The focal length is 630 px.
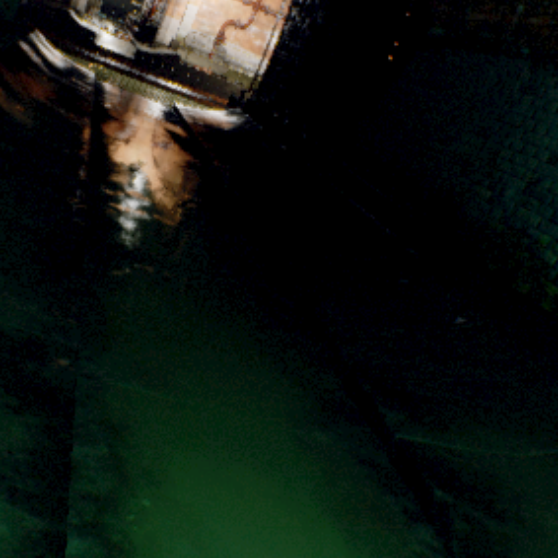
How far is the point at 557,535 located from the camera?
124 inches

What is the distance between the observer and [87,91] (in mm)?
8953

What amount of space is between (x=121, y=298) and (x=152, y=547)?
1728 millimetres

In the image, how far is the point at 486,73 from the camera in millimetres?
5959

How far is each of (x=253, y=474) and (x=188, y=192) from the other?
4.23 m

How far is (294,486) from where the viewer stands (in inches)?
111

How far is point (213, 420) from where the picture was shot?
2.96 m

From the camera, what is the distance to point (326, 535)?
8.67 feet

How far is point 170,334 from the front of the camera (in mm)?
3512

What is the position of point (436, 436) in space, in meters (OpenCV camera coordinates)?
(0.77, 0.77, 3.55)

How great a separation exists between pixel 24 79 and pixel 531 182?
545 centimetres

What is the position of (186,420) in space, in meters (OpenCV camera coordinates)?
(-0.43, 0.61, 2.86)

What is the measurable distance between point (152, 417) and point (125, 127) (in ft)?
20.9

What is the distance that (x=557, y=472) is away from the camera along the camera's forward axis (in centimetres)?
357

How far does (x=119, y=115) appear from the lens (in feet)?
29.3

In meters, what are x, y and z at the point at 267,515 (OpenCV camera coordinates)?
(-0.07, 0.88, 2.57)
